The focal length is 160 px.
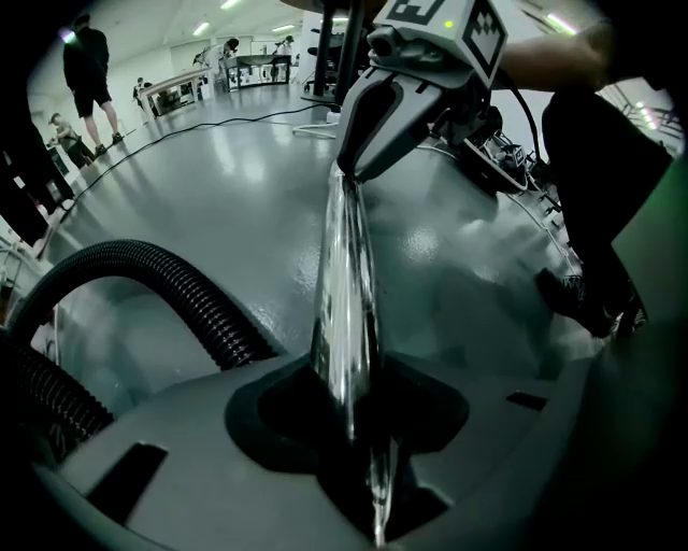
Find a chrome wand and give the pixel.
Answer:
(346, 270)

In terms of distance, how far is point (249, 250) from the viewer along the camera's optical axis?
0.173 m

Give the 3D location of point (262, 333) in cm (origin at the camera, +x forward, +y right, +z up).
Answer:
(13.6, -7.5, -5.6)

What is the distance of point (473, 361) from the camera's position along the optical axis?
0.160 metres

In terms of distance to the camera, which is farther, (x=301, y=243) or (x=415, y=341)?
(x=301, y=243)

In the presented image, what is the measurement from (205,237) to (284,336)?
165 millimetres

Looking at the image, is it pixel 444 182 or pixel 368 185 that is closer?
pixel 368 185

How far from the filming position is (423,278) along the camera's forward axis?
7.93 inches

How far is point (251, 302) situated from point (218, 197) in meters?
0.194

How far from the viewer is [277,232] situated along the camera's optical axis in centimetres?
19.2

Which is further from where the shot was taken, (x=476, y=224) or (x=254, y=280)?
(x=476, y=224)

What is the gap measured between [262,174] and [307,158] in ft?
0.357

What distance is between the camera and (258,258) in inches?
6.71

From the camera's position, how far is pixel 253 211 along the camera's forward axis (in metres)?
0.203

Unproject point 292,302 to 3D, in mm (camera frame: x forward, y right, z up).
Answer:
(154, -51, -30)

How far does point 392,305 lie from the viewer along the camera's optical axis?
0.584 ft

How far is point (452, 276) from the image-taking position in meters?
0.214

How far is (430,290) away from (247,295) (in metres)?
0.214
